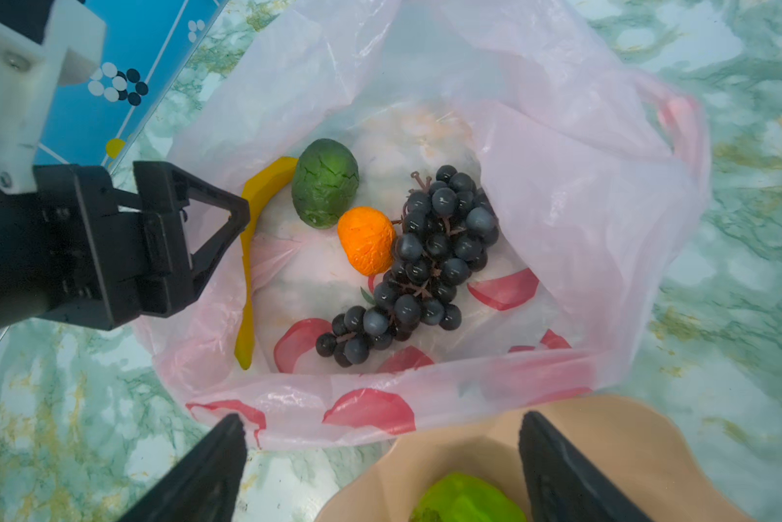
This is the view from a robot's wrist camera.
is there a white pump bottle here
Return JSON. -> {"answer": false}
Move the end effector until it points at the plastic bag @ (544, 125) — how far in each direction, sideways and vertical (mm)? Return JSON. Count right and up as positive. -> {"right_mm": 96, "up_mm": 61}
